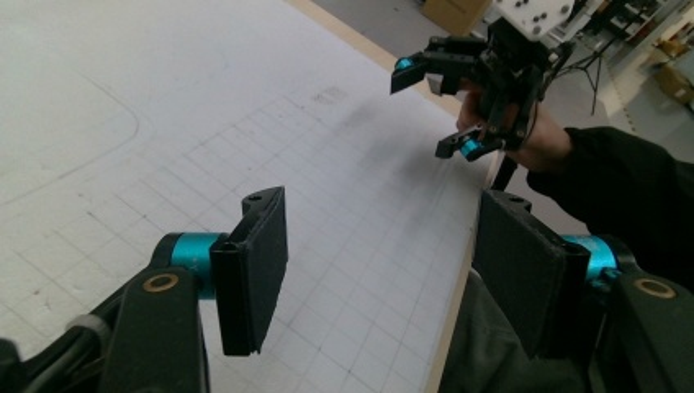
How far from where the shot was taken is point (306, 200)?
298mm

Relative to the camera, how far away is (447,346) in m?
0.27

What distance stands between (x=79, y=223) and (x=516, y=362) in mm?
391

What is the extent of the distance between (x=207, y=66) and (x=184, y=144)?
0.12 meters

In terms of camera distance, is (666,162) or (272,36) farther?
(272,36)

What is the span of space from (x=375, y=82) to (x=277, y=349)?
0.37 metres

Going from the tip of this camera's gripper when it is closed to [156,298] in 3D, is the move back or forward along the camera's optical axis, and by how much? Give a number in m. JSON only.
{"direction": "back", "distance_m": 0.053}

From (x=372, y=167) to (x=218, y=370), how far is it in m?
0.23

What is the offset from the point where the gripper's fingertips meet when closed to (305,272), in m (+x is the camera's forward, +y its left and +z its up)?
(0.141, 0.040, -0.047)

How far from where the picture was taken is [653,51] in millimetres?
3940

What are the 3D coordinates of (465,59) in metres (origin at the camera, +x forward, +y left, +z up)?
(0.343, -0.115, 0.133)

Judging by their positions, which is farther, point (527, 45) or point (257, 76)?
point (257, 76)

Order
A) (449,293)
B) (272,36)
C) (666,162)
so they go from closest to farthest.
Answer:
(449,293) → (666,162) → (272,36)

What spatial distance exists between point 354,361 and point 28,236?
8.02 inches

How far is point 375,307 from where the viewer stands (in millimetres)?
261

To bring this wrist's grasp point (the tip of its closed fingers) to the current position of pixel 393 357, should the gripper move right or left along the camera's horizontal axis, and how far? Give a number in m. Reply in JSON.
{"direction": "right", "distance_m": 0.022}

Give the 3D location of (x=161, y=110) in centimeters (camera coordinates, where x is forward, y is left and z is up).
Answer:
(29.4, 15.4, 7.1)

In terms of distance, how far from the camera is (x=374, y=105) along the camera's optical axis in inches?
17.32

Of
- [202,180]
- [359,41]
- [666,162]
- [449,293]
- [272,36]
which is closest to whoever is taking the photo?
[202,180]

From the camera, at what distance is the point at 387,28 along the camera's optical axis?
7.691ft

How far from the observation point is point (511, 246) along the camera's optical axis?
0.277 feet

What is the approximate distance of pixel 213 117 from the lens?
0.31m

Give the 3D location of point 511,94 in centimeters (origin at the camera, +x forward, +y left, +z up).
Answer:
(32.2, -14.9, 9.3)

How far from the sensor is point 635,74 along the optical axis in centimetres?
383.7

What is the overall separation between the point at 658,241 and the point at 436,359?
0.27m

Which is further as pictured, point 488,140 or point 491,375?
point 491,375

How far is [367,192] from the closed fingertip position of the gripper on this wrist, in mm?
223
